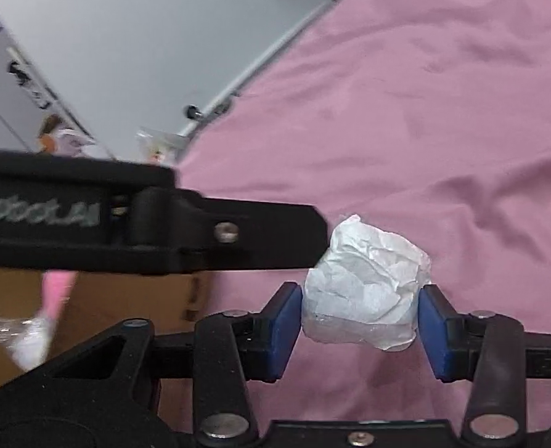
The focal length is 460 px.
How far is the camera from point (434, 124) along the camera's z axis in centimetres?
26.9

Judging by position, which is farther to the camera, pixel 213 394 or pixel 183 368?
pixel 183 368

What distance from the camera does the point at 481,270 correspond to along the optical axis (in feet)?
0.650

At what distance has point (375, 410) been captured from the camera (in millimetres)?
189

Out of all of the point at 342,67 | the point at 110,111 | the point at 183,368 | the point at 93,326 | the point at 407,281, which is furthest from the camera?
the point at 110,111

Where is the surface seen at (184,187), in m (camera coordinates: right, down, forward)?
(-0.080, -0.031, 0.395)

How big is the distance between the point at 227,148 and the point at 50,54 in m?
1.012

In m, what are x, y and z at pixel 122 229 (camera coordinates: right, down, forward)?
(-0.029, 0.001, 0.083)

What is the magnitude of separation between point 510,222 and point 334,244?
106mm

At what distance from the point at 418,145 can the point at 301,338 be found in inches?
5.24

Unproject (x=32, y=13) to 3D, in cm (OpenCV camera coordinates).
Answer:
(-69.2, -53.9, 103.6)

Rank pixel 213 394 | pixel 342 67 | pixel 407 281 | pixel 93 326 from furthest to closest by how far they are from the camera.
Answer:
pixel 342 67, pixel 93 326, pixel 407 281, pixel 213 394

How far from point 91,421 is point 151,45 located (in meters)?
1.368

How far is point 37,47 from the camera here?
3.558 feet

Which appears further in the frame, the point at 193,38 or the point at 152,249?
the point at 193,38

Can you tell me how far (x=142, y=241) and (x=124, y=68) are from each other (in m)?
1.318

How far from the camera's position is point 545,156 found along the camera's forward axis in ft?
0.647

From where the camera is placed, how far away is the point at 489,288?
0.191 metres

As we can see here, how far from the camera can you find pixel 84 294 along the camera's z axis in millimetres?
217

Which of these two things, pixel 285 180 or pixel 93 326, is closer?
pixel 93 326

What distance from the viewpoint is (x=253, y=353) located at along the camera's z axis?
9.9 cm

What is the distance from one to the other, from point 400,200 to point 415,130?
0.188 feet

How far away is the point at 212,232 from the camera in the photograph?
0.097m
